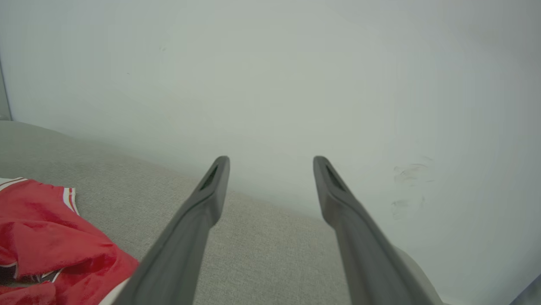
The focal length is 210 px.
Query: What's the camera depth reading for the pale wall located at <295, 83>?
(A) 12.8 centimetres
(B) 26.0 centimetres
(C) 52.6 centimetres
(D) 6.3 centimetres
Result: C
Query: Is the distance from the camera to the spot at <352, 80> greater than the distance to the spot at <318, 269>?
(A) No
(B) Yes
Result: B
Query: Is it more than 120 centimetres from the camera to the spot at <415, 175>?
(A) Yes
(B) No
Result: B
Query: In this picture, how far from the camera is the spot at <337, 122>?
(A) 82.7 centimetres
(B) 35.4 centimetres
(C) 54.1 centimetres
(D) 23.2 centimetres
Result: C
